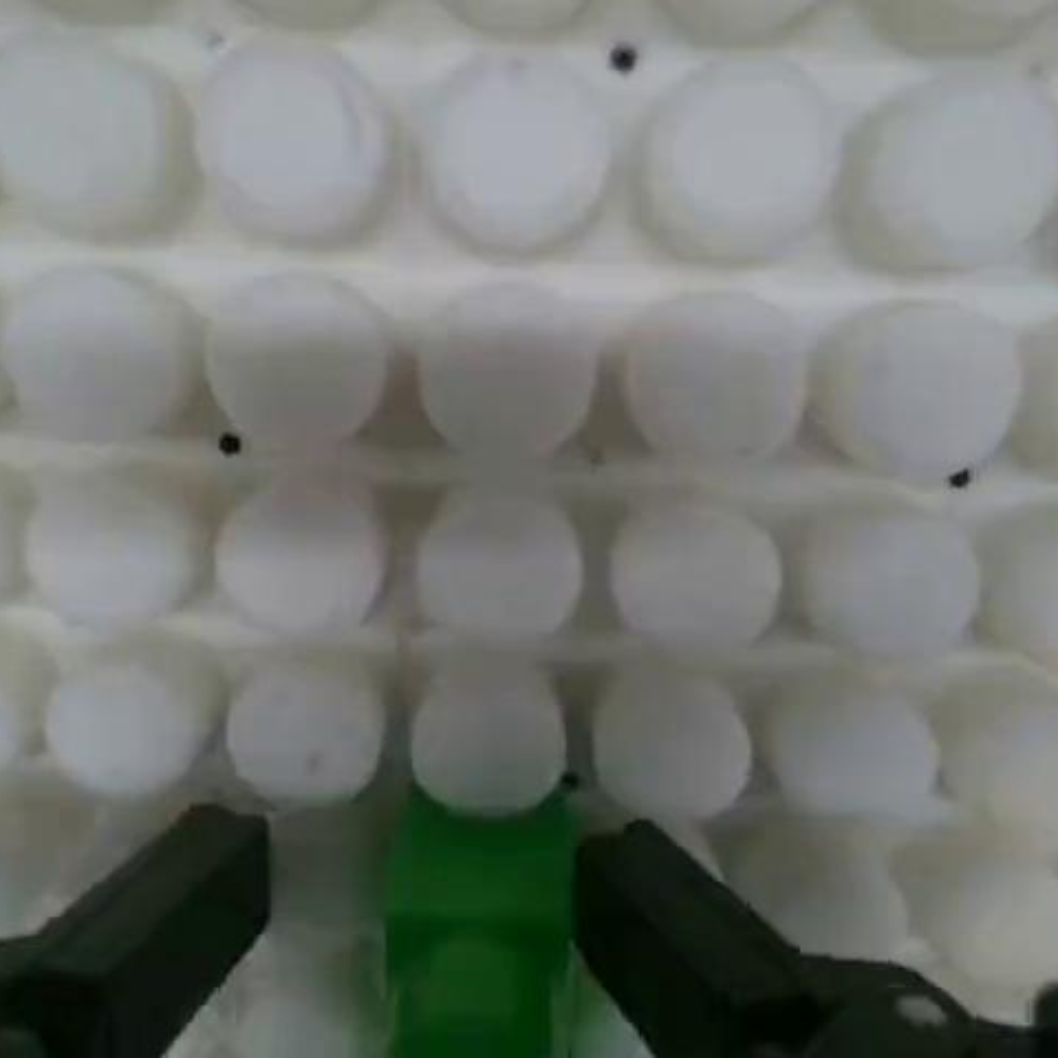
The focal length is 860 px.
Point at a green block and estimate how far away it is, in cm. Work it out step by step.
Position in the image: (474, 887)
Edges: (386, 922), (569, 931)
Span in pixels = sqrt((569 - 386)**2 + (931 - 922)**2) = 183 px
Physical span ~ 2.8 cm
Depth = focal length * physical span / span in pixels = 860 * 2.8 / 183 = 13.2 cm
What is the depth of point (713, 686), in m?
0.14
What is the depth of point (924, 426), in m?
0.13
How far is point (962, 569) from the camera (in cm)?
13.4
